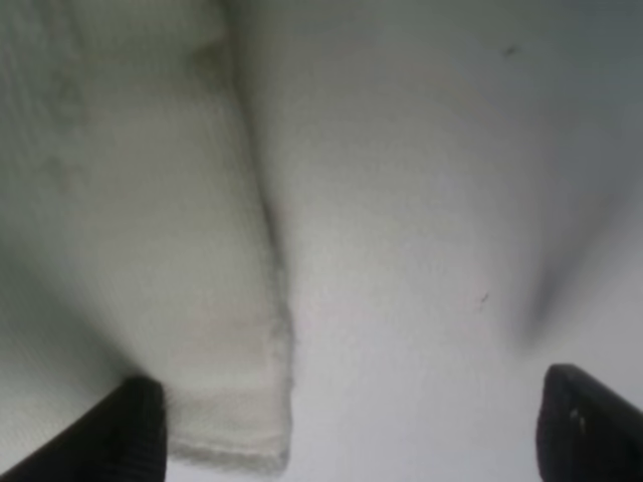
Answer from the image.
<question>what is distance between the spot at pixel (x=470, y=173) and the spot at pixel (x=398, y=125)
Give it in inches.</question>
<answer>~0.6 in</answer>
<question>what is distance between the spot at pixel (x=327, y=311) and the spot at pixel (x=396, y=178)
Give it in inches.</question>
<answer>~1.2 in</answer>
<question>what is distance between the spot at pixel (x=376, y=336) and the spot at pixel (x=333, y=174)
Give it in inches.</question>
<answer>~1.5 in</answer>
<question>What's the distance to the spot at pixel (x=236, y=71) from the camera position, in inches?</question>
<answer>~3.5 in</answer>
